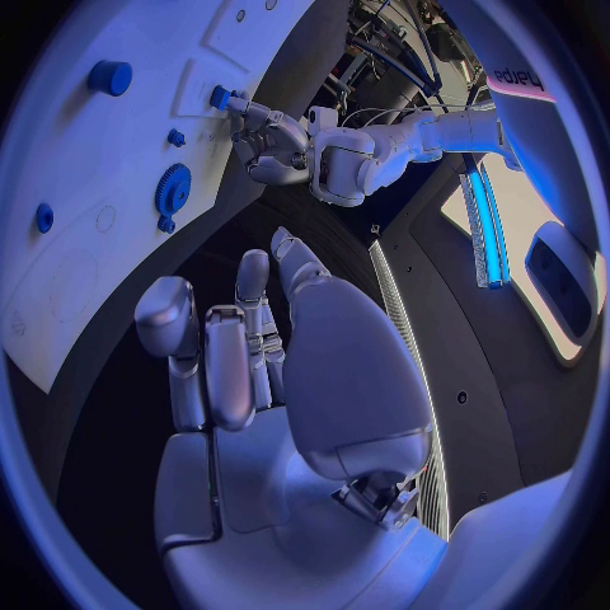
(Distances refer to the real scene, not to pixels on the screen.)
- how far apart point (414, 280) and point (407, 277)
- ~0.14 m
- How far does point (338, 264) lie from the point of view of this shot?
- ~1.78 m
- Say which is more distant from the camera: point (281, 216) or point (425, 238).
- point (425, 238)
- Compare the depth of point (211, 149) and point (414, 280). Which is farther?
- point (414, 280)
- depth of point (414, 323)
- ~1.70 m
